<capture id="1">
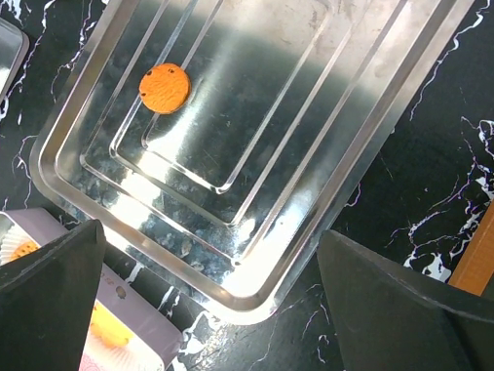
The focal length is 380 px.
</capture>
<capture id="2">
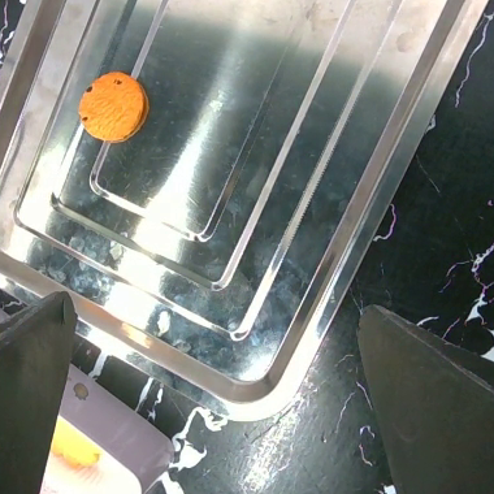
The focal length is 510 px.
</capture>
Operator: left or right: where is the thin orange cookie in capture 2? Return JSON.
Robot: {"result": "left"}
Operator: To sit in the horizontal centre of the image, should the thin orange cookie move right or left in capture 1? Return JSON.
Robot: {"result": "right"}
